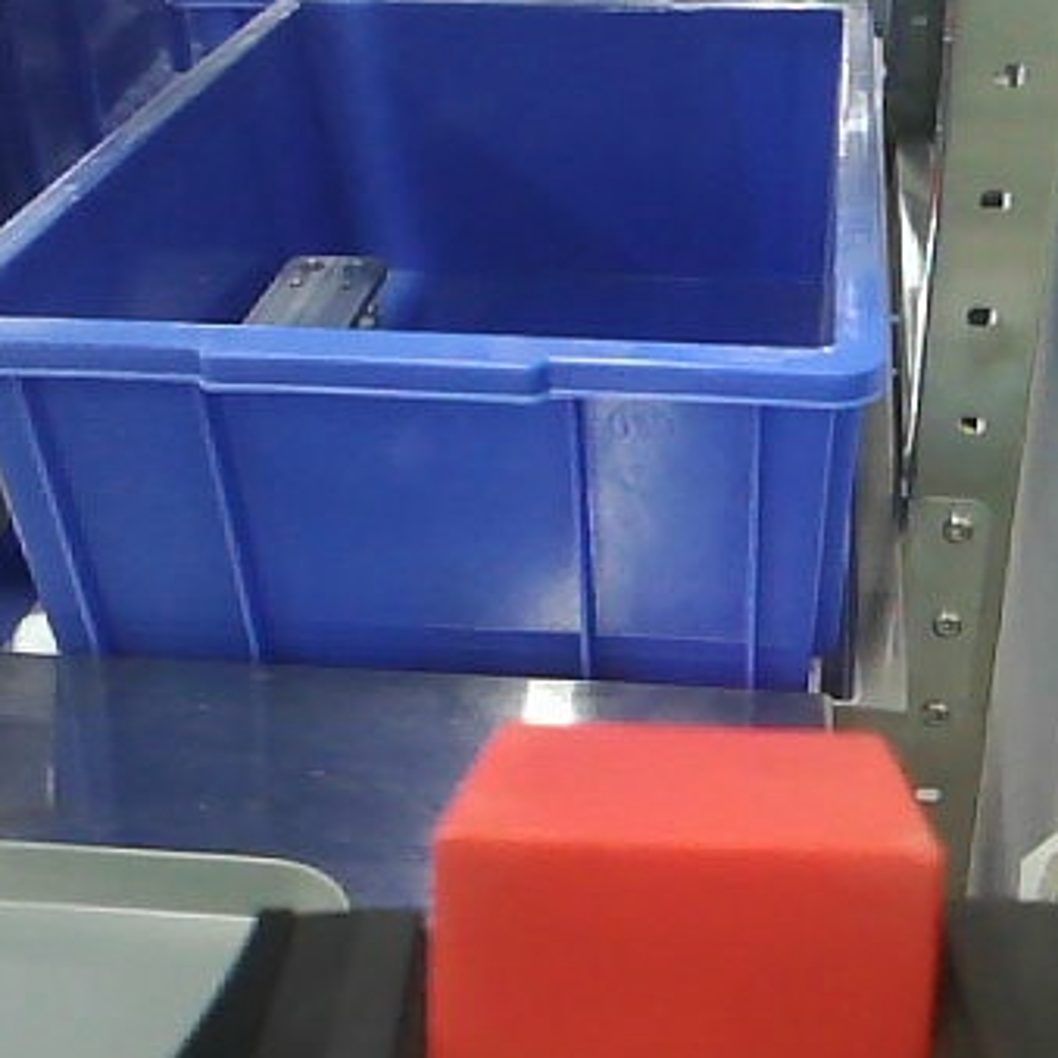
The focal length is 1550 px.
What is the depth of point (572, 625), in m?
0.586
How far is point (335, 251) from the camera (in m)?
0.944
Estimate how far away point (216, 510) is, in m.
0.568
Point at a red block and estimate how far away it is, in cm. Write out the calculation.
Pixel: (685, 915)
Edge pixels: (428, 1003), (926, 1028)
Span in pixels = sqrt((926 - 428)**2 + (1028 - 1003)**2) = 499 px
True span ~ 3.2 cm
Depth = focal length * true span / span in pixels = 1550 * 3.2 / 499 = 9.9 cm
